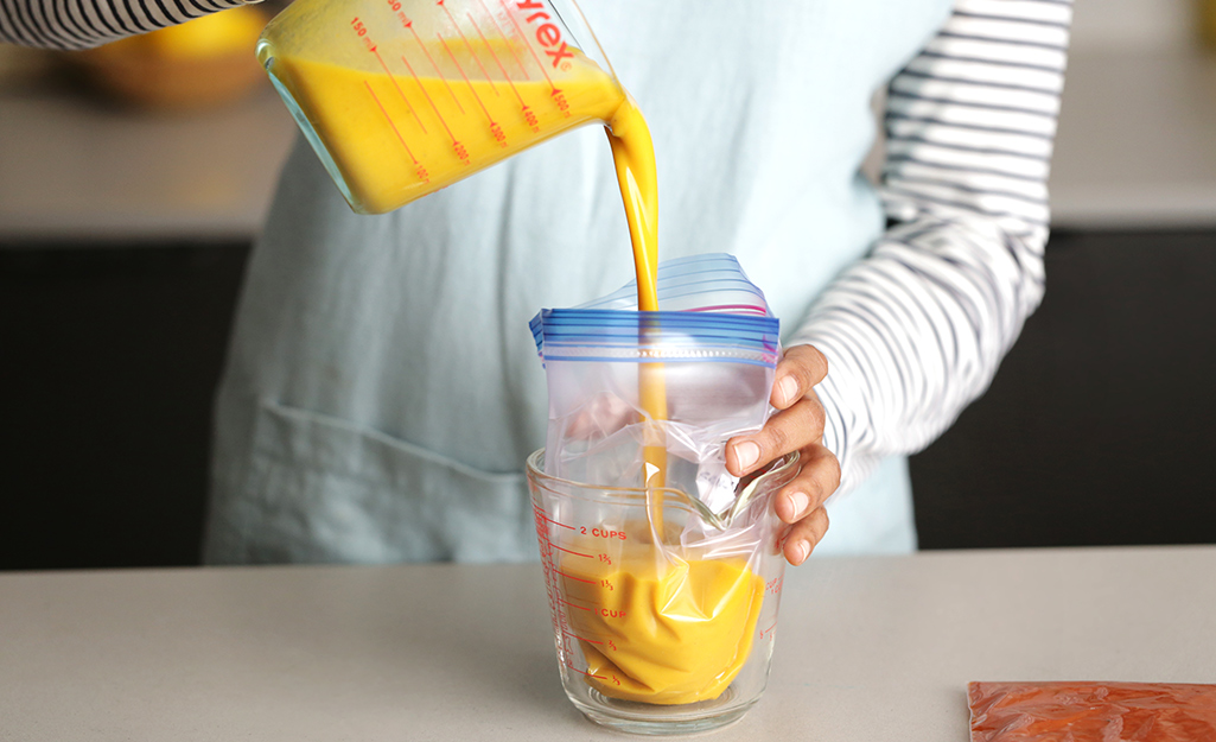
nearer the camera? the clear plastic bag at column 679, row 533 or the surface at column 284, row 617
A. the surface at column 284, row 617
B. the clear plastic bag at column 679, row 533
B
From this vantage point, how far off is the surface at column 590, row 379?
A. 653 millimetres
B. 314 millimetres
A
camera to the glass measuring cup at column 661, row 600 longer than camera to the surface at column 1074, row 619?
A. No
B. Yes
A
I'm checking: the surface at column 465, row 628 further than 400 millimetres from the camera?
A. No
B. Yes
B
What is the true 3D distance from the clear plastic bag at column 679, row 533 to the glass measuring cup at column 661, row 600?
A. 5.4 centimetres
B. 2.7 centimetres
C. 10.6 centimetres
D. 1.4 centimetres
B
